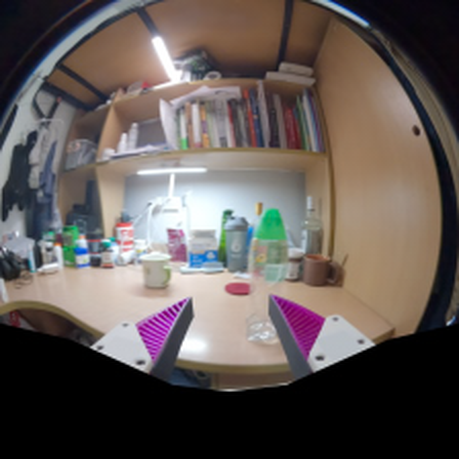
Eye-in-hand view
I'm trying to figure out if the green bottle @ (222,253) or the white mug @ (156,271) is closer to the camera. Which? the white mug
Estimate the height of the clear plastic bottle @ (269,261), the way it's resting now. 8.5 inches
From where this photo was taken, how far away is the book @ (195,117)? 23.7 inches
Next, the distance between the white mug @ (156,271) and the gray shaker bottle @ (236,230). 13.1 inches
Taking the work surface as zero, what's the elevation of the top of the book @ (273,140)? 28.8 inches
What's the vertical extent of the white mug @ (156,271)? 3.6 inches
